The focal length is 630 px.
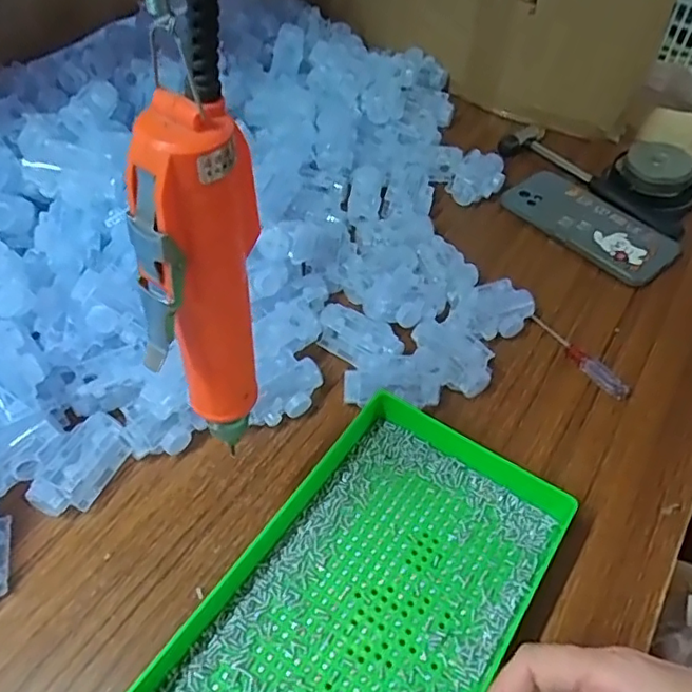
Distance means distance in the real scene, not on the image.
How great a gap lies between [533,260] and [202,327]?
0.421 metres

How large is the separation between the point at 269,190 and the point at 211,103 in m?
0.348

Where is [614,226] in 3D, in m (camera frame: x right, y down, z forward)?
(0.252, -0.112, 0.587)

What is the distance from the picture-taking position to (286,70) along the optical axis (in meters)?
0.646

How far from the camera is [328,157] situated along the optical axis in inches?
23.26

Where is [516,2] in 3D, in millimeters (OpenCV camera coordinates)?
(170, -343, 626)

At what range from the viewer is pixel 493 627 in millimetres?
355

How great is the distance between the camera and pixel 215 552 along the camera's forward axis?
391 mm

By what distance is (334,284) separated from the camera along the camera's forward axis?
0.524 metres

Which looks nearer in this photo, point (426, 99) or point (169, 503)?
point (169, 503)

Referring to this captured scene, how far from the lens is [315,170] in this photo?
593mm

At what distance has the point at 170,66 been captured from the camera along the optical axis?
1.911 ft

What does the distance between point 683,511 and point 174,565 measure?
1.088ft

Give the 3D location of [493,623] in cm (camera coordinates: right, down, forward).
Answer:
(8.3, 15.8, 35.6)

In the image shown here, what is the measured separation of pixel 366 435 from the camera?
43.3 cm

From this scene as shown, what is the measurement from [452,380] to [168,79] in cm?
38.5

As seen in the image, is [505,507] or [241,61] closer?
[505,507]

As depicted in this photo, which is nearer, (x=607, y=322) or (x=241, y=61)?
(x=607, y=322)

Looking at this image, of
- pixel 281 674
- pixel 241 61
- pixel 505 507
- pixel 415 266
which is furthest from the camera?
pixel 241 61

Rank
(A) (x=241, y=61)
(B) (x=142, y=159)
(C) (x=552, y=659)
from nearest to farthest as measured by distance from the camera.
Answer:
(B) (x=142, y=159), (C) (x=552, y=659), (A) (x=241, y=61)

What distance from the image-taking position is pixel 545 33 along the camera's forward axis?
0.651m

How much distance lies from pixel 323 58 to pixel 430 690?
0.574 m

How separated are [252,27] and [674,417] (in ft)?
1.884
